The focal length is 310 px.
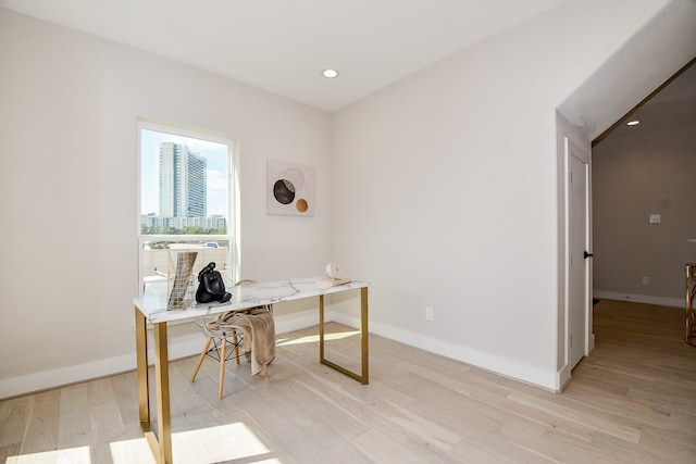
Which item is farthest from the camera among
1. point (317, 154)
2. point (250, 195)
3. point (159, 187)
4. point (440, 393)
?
point (317, 154)

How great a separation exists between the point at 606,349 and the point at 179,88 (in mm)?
4742

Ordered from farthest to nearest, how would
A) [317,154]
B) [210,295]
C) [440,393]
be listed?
[317,154]
[440,393]
[210,295]

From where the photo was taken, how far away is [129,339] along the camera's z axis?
8.68ft

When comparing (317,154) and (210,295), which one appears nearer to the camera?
(210,295)

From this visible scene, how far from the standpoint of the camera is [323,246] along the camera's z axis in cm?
409

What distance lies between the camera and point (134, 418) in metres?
1.97

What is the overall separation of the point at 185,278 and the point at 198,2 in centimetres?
191

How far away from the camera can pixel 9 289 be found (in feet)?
7.23

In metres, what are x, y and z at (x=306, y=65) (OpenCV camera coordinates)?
(-0.40, -1.59, 3.00)

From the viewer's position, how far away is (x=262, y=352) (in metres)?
2.31

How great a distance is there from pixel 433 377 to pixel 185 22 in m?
3.33

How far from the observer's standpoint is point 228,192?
332 centimetres

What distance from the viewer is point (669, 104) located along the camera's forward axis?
3811 mm

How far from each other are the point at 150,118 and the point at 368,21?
6.61 ft

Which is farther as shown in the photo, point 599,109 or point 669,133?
point 669,133

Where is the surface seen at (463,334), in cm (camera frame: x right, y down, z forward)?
(102, 90, 277)

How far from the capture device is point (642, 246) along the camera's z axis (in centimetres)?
491

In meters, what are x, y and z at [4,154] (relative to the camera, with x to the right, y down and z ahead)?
(-2.39, -0.54, 2.19)

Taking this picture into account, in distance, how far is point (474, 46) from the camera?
8.83ft

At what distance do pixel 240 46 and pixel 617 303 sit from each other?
20.3 ft

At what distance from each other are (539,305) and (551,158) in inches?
42.8

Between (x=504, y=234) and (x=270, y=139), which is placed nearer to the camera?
(x=504, y=234)
